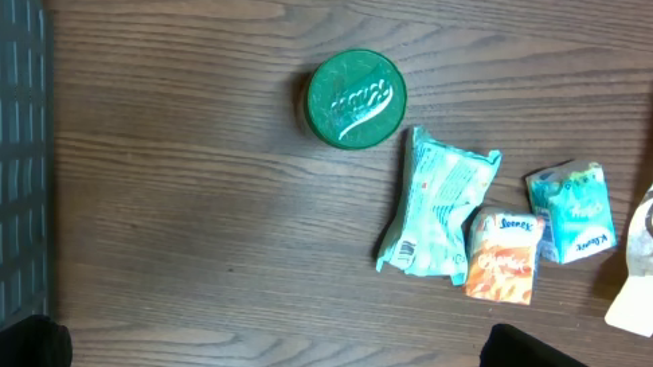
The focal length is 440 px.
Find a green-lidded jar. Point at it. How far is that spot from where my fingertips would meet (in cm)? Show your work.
Where the fingertips would meet: pixel (265, 342), depth ≈ 9.5 cm
Green-lidded jar: pixel (356, 98), depth ≈ 28.0 cm
Forward = object depth - fingertip depth = 28.0 - 9.5 = 18.5 cm
Right of the fingertips ≈ 5.6 cm
Down from the fingertips ≈ -9.1 cm
Distance = √(forward² + right² + down²) = √(18.5² + 5.6² + (-9.1)²) = 21.4 cm
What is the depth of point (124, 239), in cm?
37.7
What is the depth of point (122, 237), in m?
0.376
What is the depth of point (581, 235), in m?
0.354
